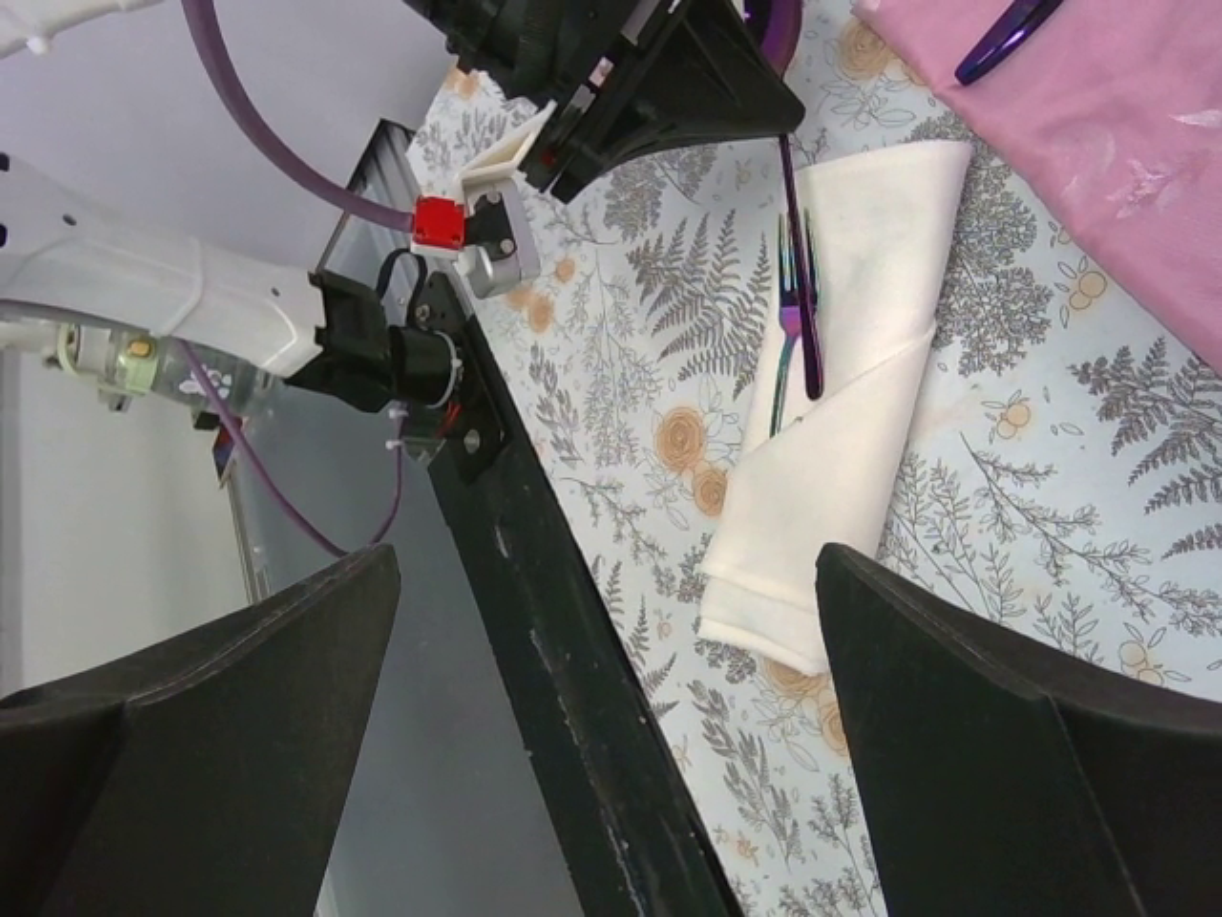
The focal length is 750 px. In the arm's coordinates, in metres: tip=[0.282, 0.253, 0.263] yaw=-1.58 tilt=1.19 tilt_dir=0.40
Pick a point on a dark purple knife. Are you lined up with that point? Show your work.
Dark purple knife: pixel (982, 58)
Going straight down, the gripper lands at: (1015, 571)
Gap right in the image ≈ 0.009 m, ignoring height (the point only appears left of the landing spot because of the viewpoint)
Gap up in the image ≈ 0.231 m
Image right, in the arm's axes = (cos(yaw), sin(yaw)) = (cos(-1.58), sin(-1.58)) = (-0.009, -1.000)
Image up, in the arm's axes = (-sin(yaw), cos(yaw)) = (1.000, -0.009)
Move = gap right · image right + gap up · image up = 0.009 · (-0.009, -1.000) + 0.231 · (1.000, -0.009) = (0.231, -0.011) m
Goal = tip + move = (0.282, 0.253) + (0.231, -0.011) = (0.513, 0.242) m
Length of the move = √(0.231² + (-0.011)²) = 0.231 m
Lined up (within 0.02 m)? 0.231 ≥ 0.02, so no
